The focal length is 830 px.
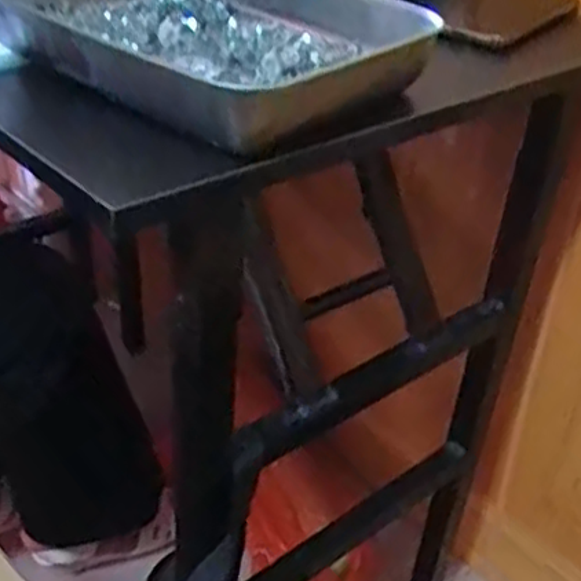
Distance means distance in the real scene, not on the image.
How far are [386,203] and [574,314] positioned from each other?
28.8cm

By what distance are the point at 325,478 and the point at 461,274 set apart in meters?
0.395

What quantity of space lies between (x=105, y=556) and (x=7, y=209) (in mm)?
1565

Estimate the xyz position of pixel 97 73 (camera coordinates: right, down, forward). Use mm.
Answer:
(-112, -126, 490)

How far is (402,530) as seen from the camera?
3.658ft

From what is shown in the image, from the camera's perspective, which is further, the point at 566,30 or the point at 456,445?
the point at 456,445

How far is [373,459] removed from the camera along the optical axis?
1.147 metres

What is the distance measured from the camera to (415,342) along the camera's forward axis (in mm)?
714

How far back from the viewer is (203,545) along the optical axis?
617 millimetres

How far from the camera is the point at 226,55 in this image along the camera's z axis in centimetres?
58.3

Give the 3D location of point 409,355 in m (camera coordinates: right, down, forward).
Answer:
(0.101, 0.056, 0.698)

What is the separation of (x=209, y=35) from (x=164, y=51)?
0.162 ft

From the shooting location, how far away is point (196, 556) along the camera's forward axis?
0.616 m

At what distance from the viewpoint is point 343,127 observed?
504 millimetres

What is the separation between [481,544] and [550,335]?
343 mm

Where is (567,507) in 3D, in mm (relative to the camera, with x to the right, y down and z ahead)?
(324, 253, 949)

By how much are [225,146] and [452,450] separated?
0.537 m

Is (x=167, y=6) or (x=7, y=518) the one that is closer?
(x=167, y=6)

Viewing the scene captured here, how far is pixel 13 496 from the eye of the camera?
116.9 centimetres

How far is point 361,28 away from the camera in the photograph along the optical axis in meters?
0.573

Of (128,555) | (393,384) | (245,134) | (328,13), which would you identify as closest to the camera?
(245,134)

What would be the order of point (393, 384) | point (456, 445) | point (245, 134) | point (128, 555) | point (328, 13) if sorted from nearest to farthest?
1. point (245, 134)
2. point (328, 13)
3. point (393, 384)
4. point (456, 445)
5. point (128, 555)

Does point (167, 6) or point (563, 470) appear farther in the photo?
point (563, 470)
